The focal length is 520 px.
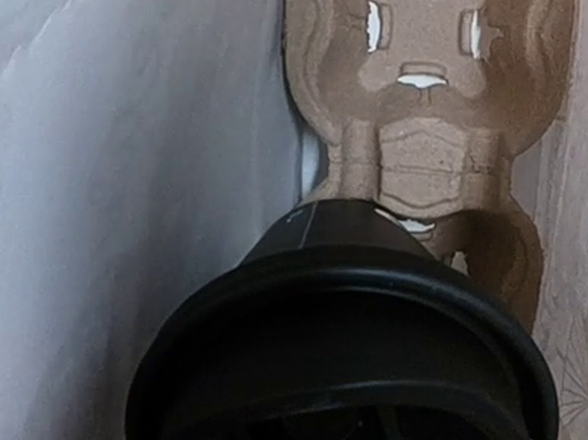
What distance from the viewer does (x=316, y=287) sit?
0.085 metres

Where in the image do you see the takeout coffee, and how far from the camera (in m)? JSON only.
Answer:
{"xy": [344, 377], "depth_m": 0.068}

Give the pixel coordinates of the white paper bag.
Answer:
[25,149]

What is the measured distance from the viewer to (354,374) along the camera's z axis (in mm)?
68

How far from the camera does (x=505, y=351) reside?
0.087 m

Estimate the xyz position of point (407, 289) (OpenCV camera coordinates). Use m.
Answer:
(0.019, 0.011, 0.083)

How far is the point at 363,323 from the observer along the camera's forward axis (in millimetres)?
78

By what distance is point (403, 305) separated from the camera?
0.272 ft

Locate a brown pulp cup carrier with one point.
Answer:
[427,28]

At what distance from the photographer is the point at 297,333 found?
78 millimetres

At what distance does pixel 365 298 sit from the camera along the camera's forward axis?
84mm

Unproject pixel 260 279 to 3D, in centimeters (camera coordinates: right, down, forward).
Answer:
(-0.6, 1.0, 8.6)

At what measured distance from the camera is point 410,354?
7.2cm
